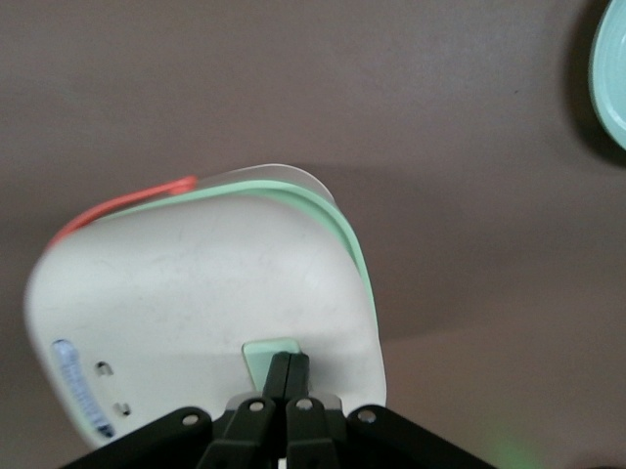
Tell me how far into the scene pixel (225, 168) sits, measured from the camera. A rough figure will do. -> Approx. 14 inches
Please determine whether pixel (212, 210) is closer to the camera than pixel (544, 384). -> Yes
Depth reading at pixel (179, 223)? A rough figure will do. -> Approx. 6 inches
